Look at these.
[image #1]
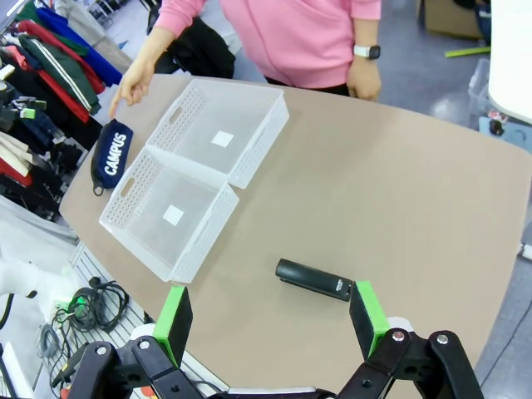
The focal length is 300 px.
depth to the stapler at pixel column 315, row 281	1.4 feet
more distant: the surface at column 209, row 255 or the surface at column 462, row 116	the surface at column 462, row 116
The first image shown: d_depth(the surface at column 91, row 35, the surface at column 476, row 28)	2.0 feet
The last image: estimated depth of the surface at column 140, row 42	10.6 feet
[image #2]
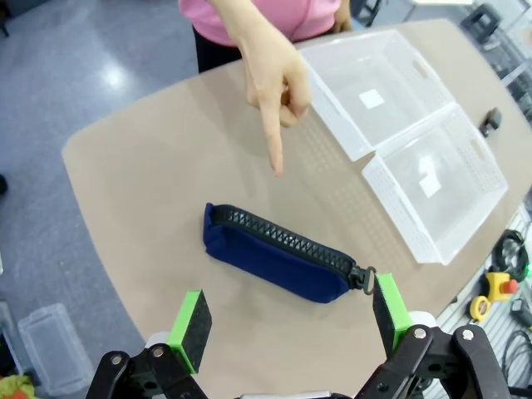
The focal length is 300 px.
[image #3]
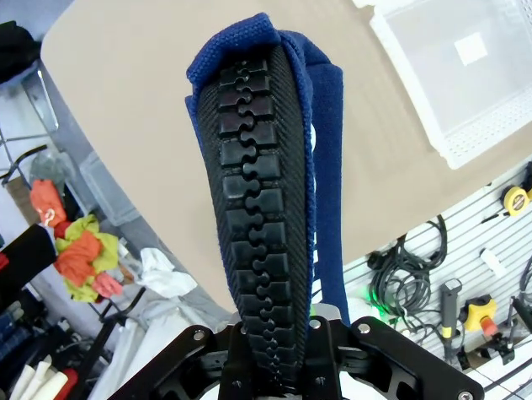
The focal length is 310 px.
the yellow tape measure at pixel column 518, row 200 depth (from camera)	1.6 feet
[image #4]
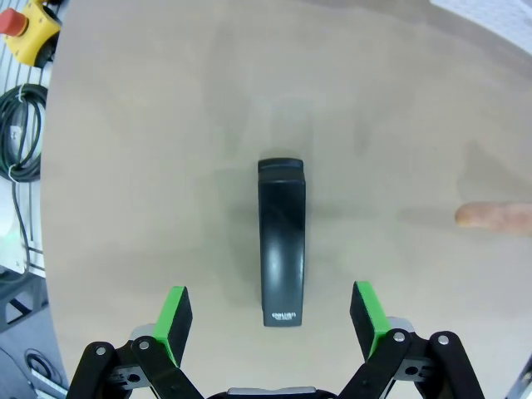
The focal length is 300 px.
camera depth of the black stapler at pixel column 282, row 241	0.6 feet
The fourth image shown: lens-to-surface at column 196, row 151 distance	0.7 feet
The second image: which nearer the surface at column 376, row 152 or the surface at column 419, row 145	the surface at column 376, row 152
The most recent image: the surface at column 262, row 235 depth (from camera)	0.6 feet
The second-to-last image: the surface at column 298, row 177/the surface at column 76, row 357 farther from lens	the surface at column 76, row 357
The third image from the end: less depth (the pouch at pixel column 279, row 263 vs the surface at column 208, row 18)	the pouch at pixel column 279, row 263
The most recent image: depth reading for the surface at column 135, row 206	0.7 feet
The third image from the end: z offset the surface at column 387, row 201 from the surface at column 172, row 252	0.2 feet
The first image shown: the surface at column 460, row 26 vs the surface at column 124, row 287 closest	the surface at column 124, row 287
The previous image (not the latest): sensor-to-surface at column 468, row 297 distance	2.1 feet
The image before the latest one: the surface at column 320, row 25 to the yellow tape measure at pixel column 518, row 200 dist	1.8 feet
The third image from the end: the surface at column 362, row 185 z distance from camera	1.6 feet
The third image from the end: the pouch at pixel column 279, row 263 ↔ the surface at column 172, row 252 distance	0.5 feet
